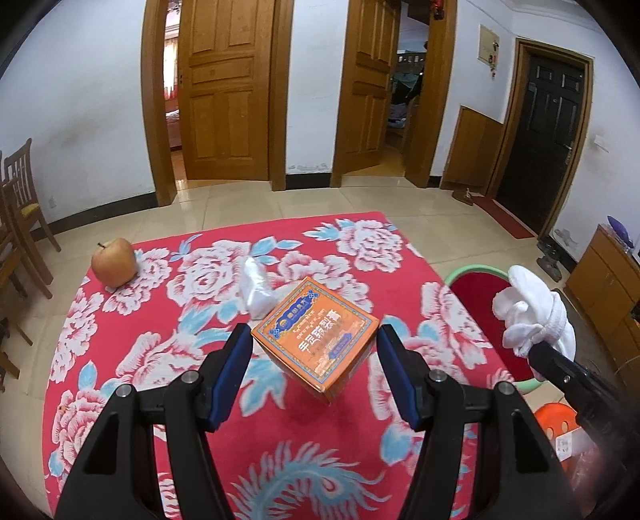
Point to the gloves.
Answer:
(532,316)

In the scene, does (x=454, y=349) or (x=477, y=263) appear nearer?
(x=454, y=349)

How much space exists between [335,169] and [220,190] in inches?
35.89

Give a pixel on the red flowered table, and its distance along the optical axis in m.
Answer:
(160, 360), 0.202 m

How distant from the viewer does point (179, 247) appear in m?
0.344

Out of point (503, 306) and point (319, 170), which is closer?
point (503, 306)

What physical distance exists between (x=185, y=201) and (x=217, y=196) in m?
0.258

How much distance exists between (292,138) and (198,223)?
856 mm

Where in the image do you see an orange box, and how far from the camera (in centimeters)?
(316,338), 11.1 centimeters

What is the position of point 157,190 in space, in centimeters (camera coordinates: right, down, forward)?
(-117.5, -54.6, 147.7)

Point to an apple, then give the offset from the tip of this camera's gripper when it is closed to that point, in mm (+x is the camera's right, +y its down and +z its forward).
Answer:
(114, 262), offset (-265, -38, 111)

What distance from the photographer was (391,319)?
0.878ft

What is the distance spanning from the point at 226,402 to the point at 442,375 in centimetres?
7.8

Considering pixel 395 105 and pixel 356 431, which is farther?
pixel 395 105

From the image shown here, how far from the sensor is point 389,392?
0.658 ft

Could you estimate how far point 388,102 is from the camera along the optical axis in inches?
80.17

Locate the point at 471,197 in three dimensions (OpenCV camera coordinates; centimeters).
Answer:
(153.6, -66.9, 203.4)

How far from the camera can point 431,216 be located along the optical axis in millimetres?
1683

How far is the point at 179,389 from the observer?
2.56 inches

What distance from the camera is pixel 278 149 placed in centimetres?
158.2

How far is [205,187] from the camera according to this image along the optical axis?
180.7cm

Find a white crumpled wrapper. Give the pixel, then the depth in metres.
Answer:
(256, 284), 0.255 metres
